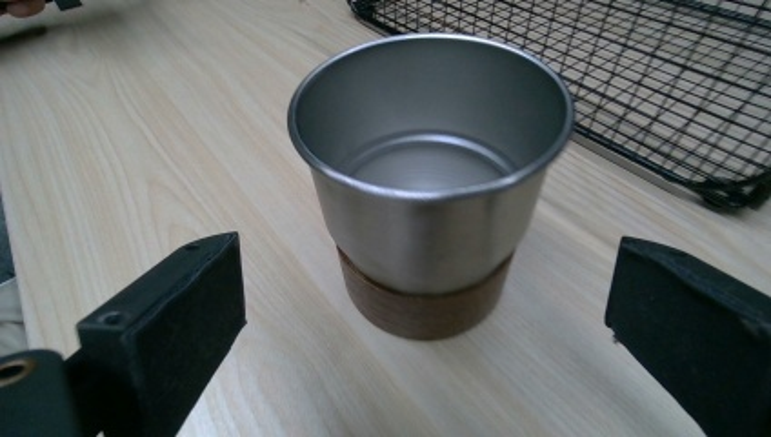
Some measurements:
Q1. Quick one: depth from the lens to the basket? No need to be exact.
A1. 23cm

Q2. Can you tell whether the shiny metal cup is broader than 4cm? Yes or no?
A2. Yes

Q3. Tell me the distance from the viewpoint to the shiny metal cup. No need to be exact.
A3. 15cm

